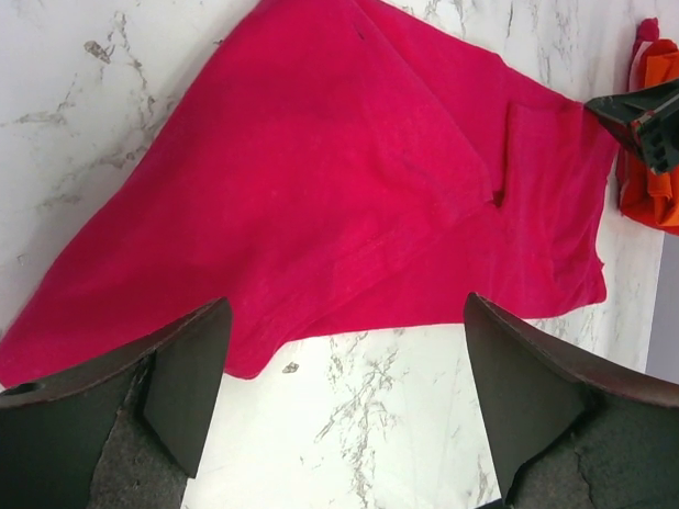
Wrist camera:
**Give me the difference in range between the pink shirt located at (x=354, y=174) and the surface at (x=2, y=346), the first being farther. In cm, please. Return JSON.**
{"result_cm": 10.3}

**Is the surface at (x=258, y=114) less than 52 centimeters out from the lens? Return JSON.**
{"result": true}

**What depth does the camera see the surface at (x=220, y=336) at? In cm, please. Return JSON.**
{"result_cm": 13.7}

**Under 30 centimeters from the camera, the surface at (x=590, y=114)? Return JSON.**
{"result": false}

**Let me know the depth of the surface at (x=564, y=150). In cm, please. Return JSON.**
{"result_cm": 43.5}

